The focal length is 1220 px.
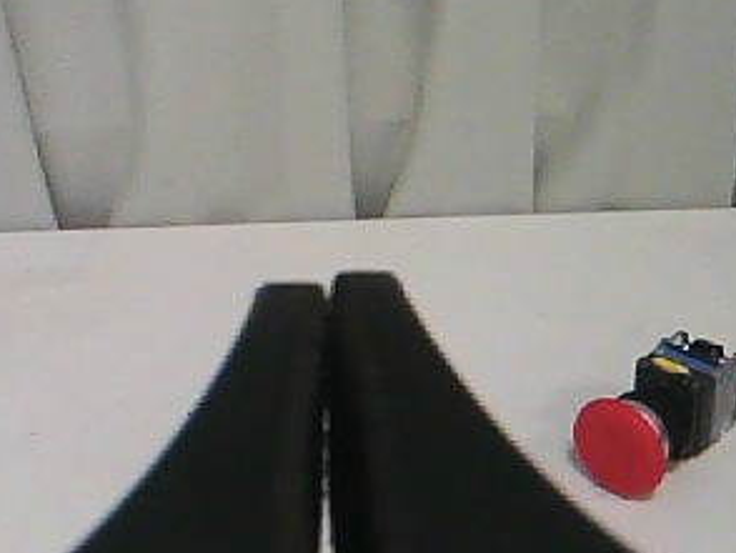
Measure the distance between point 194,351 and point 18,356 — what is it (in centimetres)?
8.3

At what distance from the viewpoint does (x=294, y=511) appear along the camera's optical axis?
8.5cm

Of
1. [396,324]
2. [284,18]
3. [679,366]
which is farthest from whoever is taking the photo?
[284,18]

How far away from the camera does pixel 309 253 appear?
67.9 centimetres

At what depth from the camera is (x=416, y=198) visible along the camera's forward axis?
70.2cm

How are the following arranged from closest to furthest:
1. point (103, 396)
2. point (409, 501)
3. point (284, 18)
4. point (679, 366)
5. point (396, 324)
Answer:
point (409, 501) → point (396, 324) → point (679, 366) → point (103, 396) → point (284, 18)

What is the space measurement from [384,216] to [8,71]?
227 millimetres

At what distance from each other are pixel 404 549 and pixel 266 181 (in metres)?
0.616

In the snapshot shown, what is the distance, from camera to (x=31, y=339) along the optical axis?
0.605 metres

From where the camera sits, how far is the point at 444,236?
2.334 feet

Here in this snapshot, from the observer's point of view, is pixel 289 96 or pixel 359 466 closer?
pixel 359 466

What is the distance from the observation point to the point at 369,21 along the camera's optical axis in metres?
0.652

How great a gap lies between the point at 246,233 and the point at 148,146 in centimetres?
7.6

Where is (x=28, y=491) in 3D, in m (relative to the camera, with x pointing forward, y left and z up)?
(0.502, 0.134, -0.084)

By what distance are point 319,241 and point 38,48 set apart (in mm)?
186

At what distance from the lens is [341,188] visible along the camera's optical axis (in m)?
0.691

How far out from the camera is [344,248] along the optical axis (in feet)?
2.251

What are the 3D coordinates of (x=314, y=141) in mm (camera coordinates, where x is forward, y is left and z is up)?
(673, 30, 74)

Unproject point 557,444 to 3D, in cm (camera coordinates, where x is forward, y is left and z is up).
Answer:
(53.1, -7.9, -6.9)

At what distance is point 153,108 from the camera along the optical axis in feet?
2.159

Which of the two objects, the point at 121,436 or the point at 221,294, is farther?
the point at 221,294

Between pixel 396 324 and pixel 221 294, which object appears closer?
pixel 396 324

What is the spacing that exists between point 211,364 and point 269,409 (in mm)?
491
